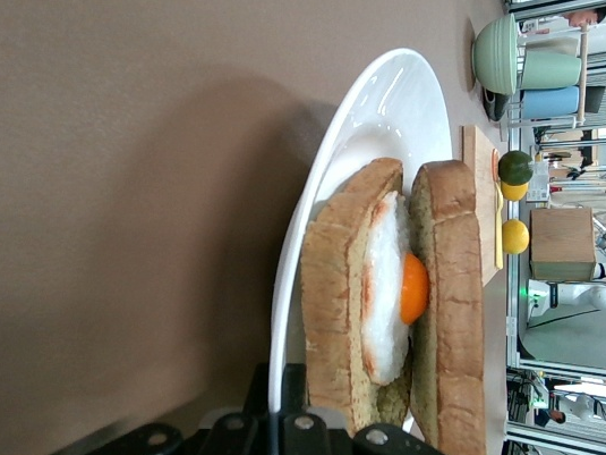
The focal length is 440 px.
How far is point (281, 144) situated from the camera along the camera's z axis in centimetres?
19.6

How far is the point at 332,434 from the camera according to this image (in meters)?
0.121

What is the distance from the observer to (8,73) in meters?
0.098

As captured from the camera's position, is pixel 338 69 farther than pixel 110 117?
Yes

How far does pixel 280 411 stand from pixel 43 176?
0.292 ft

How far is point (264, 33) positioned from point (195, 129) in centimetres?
6.4

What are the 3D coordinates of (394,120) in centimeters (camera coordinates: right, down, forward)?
(4.7, -5.4, 22.2)

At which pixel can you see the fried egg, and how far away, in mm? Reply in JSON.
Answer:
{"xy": [414, 289], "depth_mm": 188}

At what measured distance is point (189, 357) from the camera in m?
0.148

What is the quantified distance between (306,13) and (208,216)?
0.124m

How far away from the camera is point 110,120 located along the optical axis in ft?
0.396

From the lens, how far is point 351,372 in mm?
158

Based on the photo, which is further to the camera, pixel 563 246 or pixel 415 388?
pixel 563 246

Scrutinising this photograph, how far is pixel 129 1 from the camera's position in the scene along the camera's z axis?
12.6cm

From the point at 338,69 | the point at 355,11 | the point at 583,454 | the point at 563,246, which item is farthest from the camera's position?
the point at 563,246

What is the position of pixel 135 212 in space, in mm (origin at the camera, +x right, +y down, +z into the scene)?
(-49, -4, 129)

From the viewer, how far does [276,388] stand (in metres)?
0.126

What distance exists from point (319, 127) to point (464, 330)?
0.401 feet
